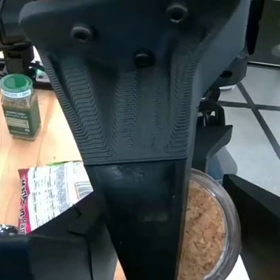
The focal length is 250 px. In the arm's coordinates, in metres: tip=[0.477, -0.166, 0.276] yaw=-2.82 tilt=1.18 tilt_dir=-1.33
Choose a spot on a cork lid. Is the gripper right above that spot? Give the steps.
Cork lid: at (210, 225)
Going straight down, the gripper lands at: (173, 184)
Gap right in the picture ≈ 0.007 m
Gap up in the picture ≈ -0.027 m
Picture right, in the arm's axes = (cos(yaw), sin(yaw)) = (cos(-2.82), sin(-2.82)) = (-0.949, -0.316)
Picture up, in the arm's axes = (-sin(yaw), cos(yaw)) = (0.316, -0.949)
Move = gap right × picture right + gap up × picture up = 0.007 × (-0.949, -0.316) + (-0.027) × (0.316, -0.949) = (-0.015, 0.023) m
New position = tip + move = (0.477, -0.166) + (-0.015, 0.023) = (0.462, -0.143) m
Distance to move = √((-0.015)² + 0.023²) = 0.027 m
Lined up (within 0.02 m)? 0.027 ≥ 0.02, so no
